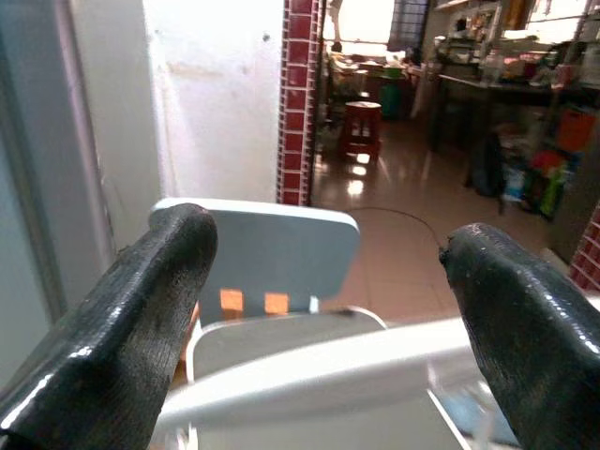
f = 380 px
**which is nearer, the spot at pixel (122, 275) or the spot at pixel (206, 330)**
the spot at pixel (122, 275)

**Please give distance of the spot at pixel (206, 56) from the spot at pixel (340, 311). A rough figure will do. Don't use digits.**
sixty-five centimetres

**I'm trying to figure out if the spot at pixel (206, 56) or the spot at pixel (340, 311) is closer to the camera. Which?**
the spot at pixel (340, 311)

**The spot at pixel (122, 275) from the spot at pixel (206, 330), distance? A rough figure will do. Don't use digits.**
sixty-eight centimetres

**Quick one: depth of the spot at pixel (156, 286)? A rough figure will do. Don't use digits.**
seven centimetres

**How far are the spot at pixel (205, 329) and the spot at pixel (156, 286) from each other? A rough figure will do. Don't use digits.**
sixty-eight centimetres

**What is the depth value of the spot at pixel (279, 28)? A rough figure will do. Don't use digits.**
eighty-four centimetres

